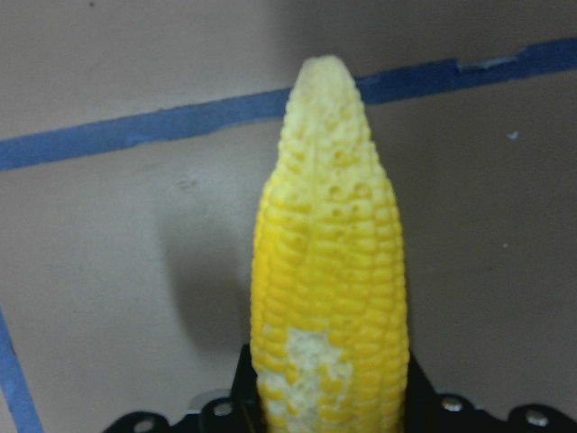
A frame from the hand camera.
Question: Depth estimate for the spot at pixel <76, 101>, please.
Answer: about 5.7 inches

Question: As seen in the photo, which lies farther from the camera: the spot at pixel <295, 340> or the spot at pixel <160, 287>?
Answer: the spot at pixel <160, 287>

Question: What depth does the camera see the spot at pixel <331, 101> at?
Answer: about 4.2 inches

